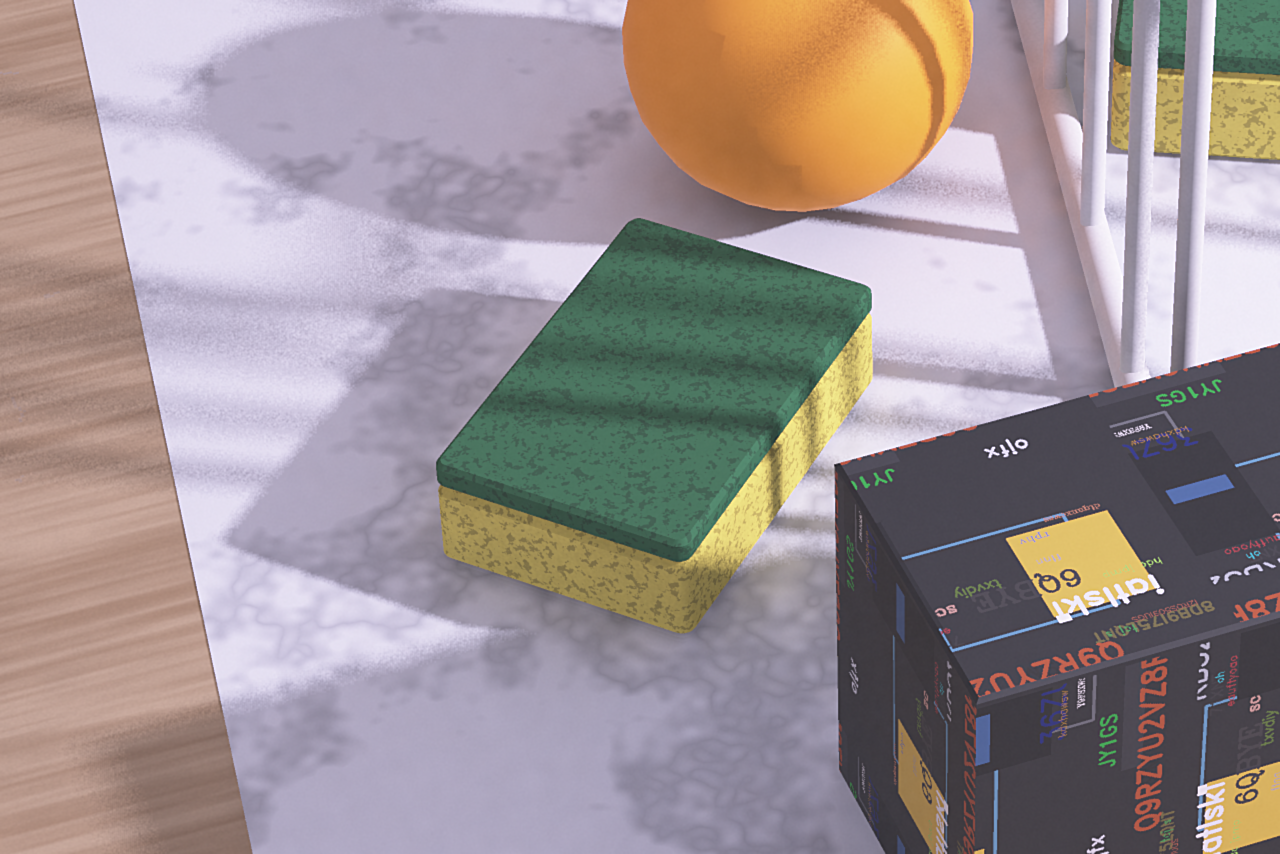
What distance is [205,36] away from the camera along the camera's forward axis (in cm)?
107.5

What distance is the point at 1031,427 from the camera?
0.843 m

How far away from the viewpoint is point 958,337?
3.232 ft

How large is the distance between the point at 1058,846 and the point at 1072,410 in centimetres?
8.0

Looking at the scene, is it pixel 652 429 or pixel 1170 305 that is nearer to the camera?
pixel 652 429

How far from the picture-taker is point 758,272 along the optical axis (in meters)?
0.963

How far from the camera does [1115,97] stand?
102.0 cm

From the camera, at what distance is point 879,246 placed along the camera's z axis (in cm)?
100.9

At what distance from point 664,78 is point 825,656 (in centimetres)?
14.2

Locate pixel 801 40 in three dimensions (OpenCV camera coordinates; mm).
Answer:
(34, -80, 970)

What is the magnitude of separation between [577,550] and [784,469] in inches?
1.96

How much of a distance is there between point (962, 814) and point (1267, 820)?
0.060 meters

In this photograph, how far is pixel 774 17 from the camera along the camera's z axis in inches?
38.23

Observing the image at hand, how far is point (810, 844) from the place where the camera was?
878 mm

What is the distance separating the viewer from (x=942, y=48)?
0.985 meters

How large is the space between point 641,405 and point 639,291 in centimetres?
3.5

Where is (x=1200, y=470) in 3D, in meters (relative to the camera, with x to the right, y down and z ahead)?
(0.100, 0.008, 0.832)

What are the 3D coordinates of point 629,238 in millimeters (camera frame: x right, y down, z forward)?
(-2, -39, 972)

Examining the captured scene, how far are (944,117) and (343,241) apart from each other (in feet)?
0.439
